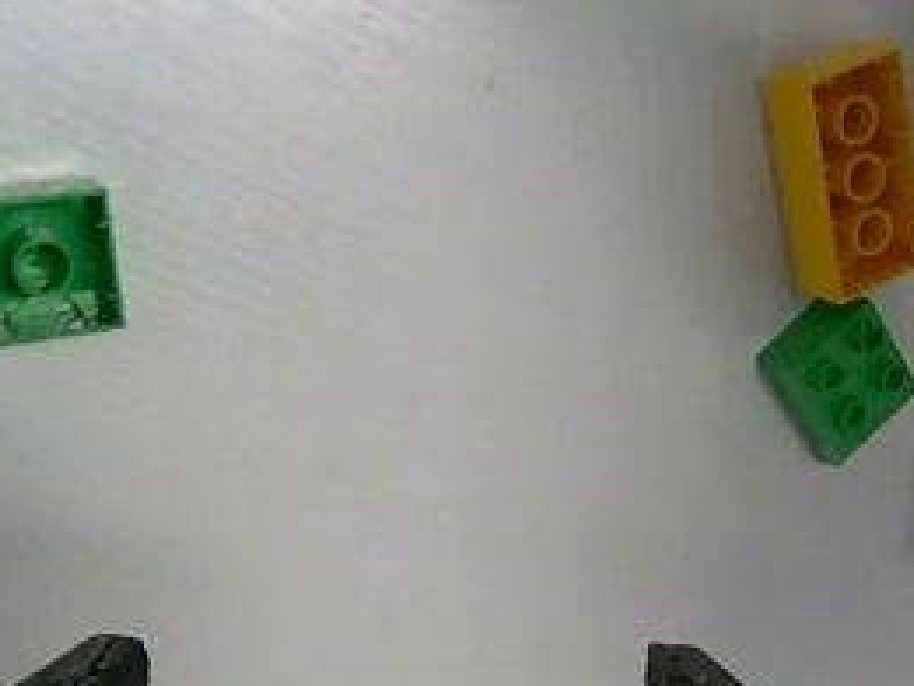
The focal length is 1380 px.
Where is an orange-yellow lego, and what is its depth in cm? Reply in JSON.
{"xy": [842, 134], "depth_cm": 36.8}
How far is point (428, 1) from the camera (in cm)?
33.4
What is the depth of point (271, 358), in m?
0.350
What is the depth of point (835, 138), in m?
0.371
